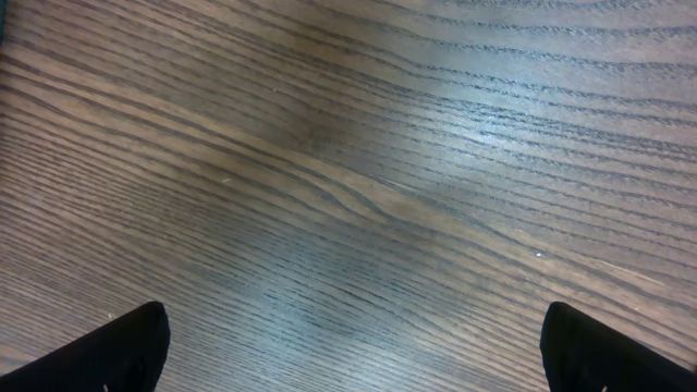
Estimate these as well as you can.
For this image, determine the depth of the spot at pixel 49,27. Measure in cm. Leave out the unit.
15.6
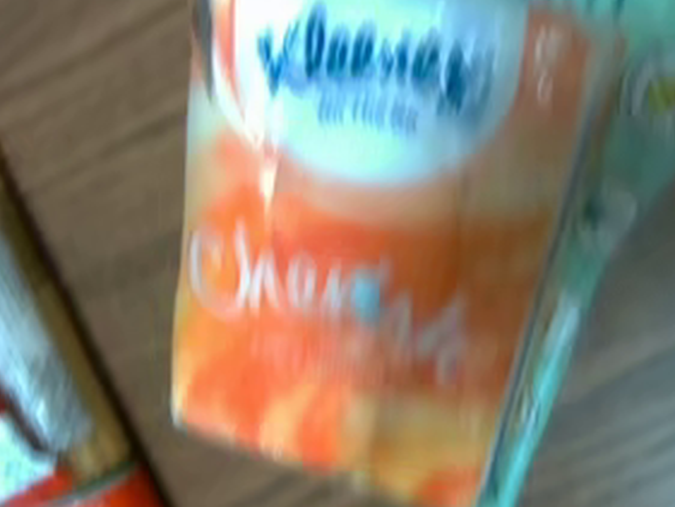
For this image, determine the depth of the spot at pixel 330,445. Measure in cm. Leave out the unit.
12.0
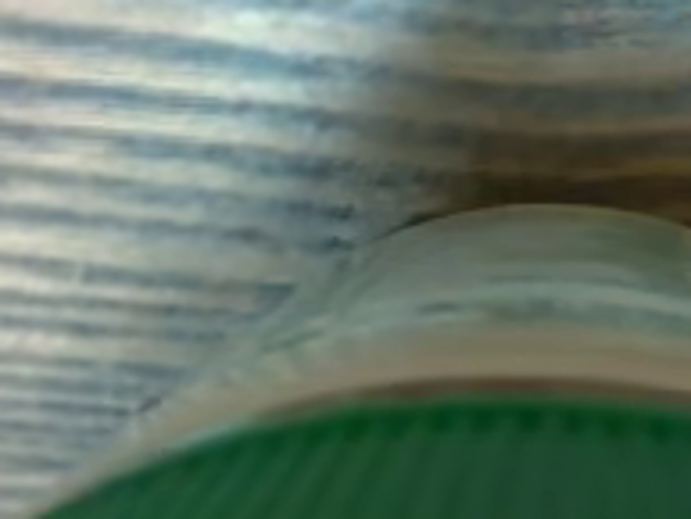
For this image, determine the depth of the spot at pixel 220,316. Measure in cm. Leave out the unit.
10.7
